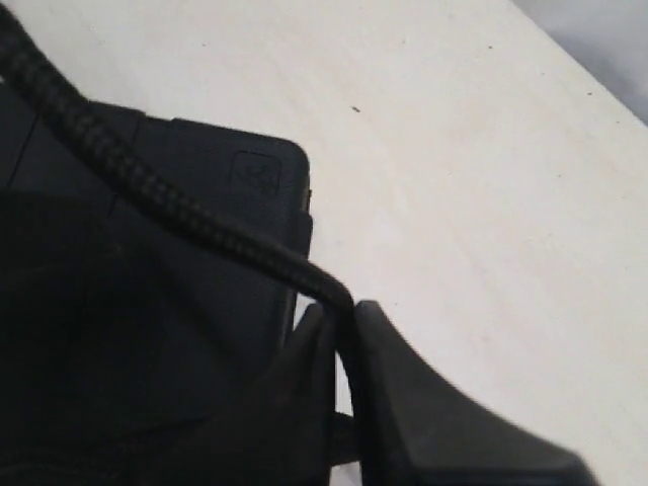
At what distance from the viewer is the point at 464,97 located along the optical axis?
0.313m

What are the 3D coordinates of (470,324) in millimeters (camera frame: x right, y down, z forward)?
(77, 54, 263)

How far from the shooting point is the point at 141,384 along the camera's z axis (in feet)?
0.553

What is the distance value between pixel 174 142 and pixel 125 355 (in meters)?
0.084

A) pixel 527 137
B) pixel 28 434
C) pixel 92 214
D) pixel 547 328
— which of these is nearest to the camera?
pixel 28 434

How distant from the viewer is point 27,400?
0.531 ft

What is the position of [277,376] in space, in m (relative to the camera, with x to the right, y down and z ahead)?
(-0.008, 0.027, 0.087)

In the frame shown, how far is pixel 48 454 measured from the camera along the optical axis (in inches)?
6.22

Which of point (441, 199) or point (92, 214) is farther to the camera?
point (441, 199)

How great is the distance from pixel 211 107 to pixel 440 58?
149mm

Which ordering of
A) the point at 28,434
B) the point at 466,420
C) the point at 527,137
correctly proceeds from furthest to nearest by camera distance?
the point at 527,137 → the point at 28,434 → the point at 466,420

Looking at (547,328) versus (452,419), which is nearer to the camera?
(452,419)

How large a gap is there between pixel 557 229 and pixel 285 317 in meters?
0.186

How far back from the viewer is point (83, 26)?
283 millimetres

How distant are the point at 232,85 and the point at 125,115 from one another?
92mm

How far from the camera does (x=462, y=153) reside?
299mm

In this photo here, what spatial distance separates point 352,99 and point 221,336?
0.174 metres

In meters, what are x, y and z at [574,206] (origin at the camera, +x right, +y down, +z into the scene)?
(0.150, -0.010, 0.299)

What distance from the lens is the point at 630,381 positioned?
0.879 ft

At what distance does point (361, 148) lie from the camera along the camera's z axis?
288 mm

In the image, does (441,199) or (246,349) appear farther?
(441,199)

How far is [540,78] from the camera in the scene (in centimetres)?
32.8

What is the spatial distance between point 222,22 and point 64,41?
8.8 centimetres
